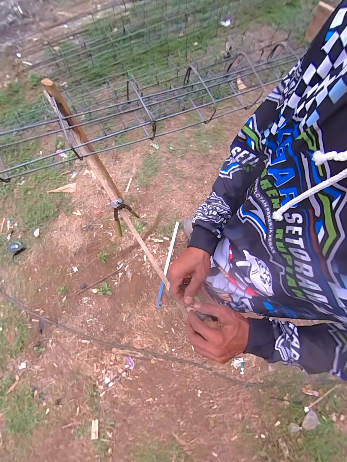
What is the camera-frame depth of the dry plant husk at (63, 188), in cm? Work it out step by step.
Edge pixels: (46, 192), (76, 183)
Actual size across the view ≈ 25.5 cm
Size in the image = sqrt((76 - 46)^2 + (192 - 183)^2) = 31 px
Focal length ≈ 190 px
Depth = focal length * actual size / size in the image = 190 * 25.5 / 31 = 156.3 cm
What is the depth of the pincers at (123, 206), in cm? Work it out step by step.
Edge pixels: (118, 198), (139, 218)
Actual size across the view ≈ 9.8 cm
Size in the image = sqrt((139 - 118)^2 + (218 - 198)^2) = 29 px
Depth = focal length * actual size / size in the image = 190 * 9.8 / 29 = 64.2 cm
